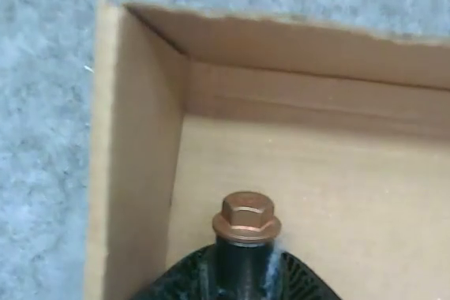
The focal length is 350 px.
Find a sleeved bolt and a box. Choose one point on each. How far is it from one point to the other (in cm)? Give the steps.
Sleeved bolt: pixel (246, 217), depth ≈ 10.4 cm
Box: pixel (135, 158), depth ≈ 8.9 cm
Difference across the image ≈ 3.1 cm
Depth difference = 10.4 − 8.9 = 1.5 cm
Straight-line distance = √(difference across the image² + depth difference²) = √(3.1² + 1.5²) = 3.4 cm
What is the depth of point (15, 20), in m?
0.122
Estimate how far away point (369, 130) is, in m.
0.127
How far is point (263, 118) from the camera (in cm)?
12.6
